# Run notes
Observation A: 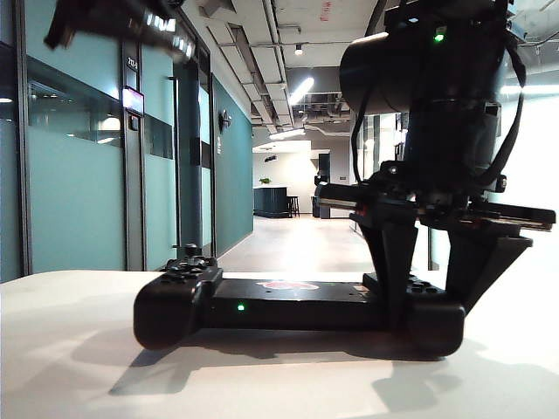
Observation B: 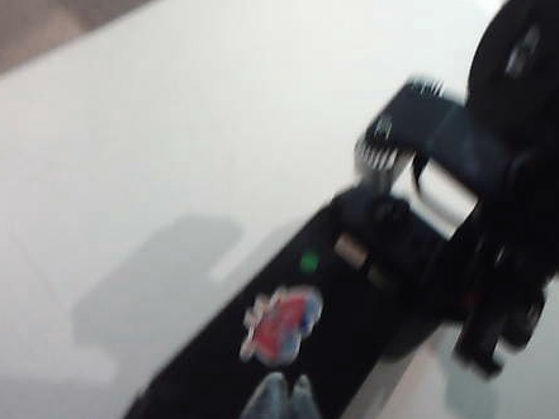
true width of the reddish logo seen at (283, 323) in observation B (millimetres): 36
